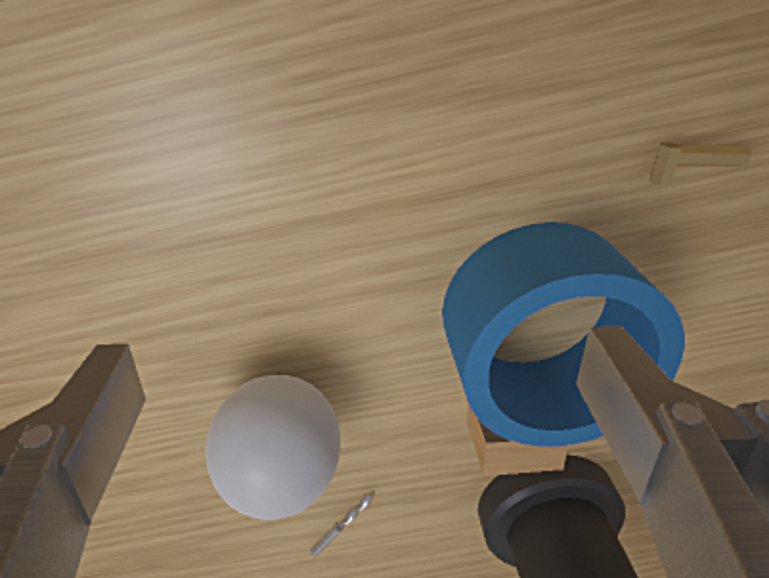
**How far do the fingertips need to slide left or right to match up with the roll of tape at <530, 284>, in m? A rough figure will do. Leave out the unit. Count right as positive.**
+0.07

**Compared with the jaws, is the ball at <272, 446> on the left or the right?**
left

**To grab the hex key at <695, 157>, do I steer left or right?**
right

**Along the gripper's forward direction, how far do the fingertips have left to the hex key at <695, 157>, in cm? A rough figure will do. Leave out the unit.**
12

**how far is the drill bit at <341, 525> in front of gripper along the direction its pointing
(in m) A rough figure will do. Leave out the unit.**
0.11

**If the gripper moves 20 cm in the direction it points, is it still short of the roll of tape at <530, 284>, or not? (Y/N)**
N

